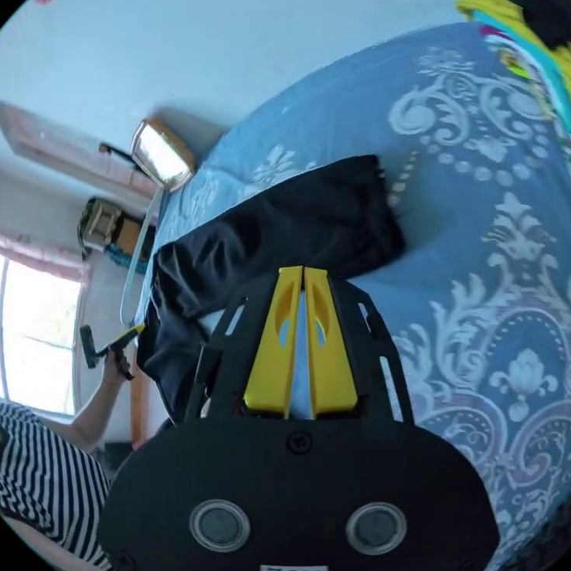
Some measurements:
Say which is nearer to the lens: the spot at pixel (362, 387) or the spot at pixel (393, 90). spot at pixel (362, 387)
Is the gap between the camera and the spot at pixel (346, 145) smaller than 40 cm? True or false? true
Could you check which is nearer to the camera, the spot at pixel (184, 394) or the spot at pixel (168, 327)? spot at pixel (184, 394)
What's the camera depth reading for the spot at pixel (335, 132) in cm? 27.7
So how far away from us is the spot at pixel (463, 287) in this picture in cm? 13.5
